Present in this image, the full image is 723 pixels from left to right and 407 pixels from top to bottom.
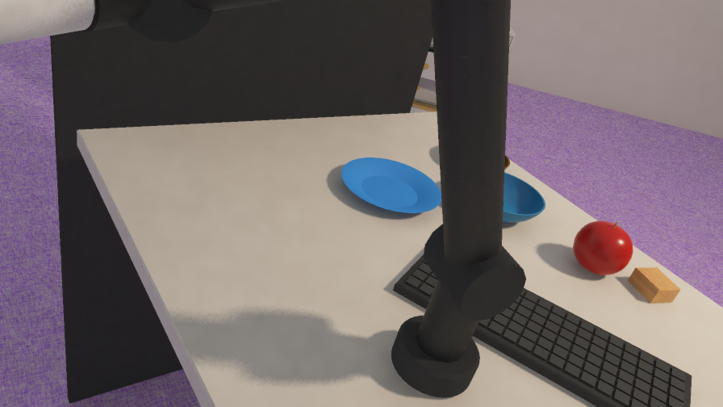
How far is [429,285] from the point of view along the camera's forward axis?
0.72m

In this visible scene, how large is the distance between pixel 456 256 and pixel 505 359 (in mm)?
213

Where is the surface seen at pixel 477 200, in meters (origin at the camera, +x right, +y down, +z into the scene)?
(0.095, -0.002, 0.463)

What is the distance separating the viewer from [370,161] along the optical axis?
970 millimetres

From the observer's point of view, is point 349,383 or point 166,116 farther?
point 166,116

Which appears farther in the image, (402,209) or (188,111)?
(188,111)

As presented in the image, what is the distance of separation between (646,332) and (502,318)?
23.1cm

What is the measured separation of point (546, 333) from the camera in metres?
0.69

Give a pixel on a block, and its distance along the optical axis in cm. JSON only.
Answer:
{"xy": [654, 285], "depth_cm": 82.7}

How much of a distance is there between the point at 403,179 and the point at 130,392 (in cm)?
90.4

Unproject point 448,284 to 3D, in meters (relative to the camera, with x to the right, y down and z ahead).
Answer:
(0.081, 0.076, 0.531)

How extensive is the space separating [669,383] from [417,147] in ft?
1.97

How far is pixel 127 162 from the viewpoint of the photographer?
819mm

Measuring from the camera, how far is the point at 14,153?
2.09m

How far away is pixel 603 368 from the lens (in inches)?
26.00

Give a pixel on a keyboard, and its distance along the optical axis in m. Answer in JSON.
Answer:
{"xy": [568, 350], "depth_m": 0.674}

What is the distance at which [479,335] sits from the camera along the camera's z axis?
0.67 meters

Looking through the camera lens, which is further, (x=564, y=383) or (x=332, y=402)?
(x=564, y=383)

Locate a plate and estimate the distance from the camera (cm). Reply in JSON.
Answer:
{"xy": [391, 185], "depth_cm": 94.2}

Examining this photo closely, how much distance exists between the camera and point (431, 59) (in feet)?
8.51
